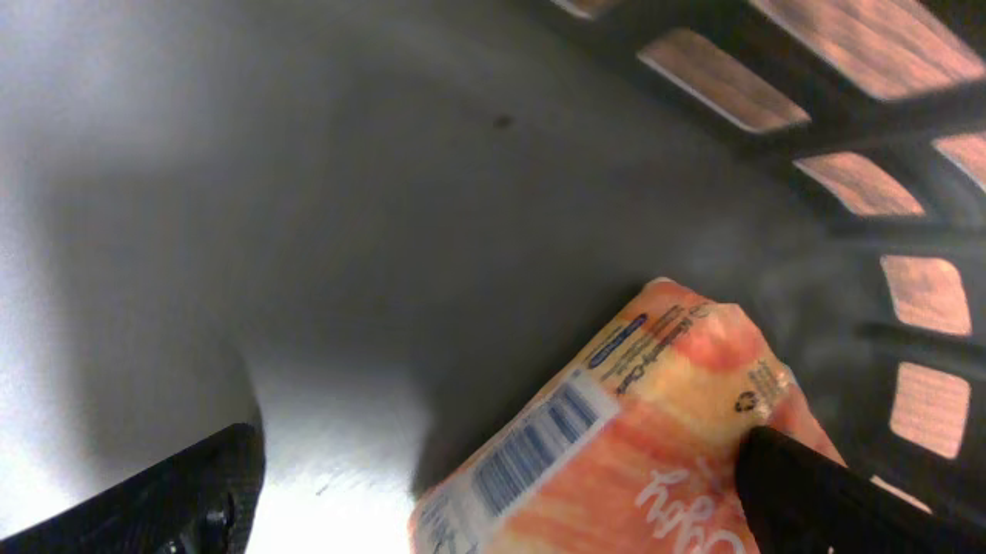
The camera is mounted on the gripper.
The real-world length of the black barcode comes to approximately 2.6 cm.
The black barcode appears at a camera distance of 9.2 cm.
